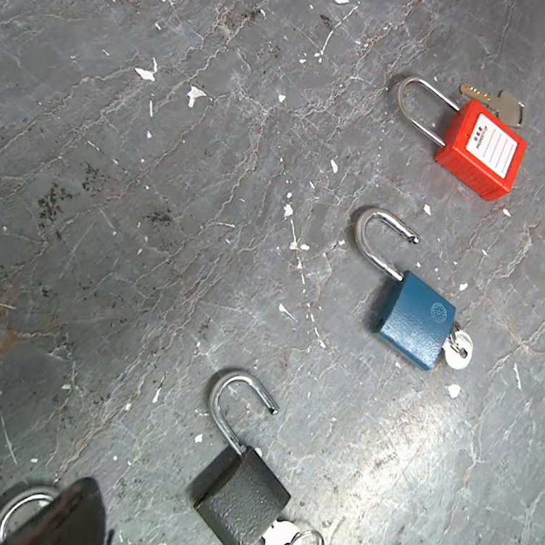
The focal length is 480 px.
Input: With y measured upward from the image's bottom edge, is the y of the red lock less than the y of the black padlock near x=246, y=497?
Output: no
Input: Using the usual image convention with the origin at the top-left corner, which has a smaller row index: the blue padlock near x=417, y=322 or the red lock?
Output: the red lock
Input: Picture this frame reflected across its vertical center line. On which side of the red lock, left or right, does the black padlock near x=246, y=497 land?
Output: right
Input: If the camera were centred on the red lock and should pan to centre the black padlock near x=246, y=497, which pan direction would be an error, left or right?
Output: right
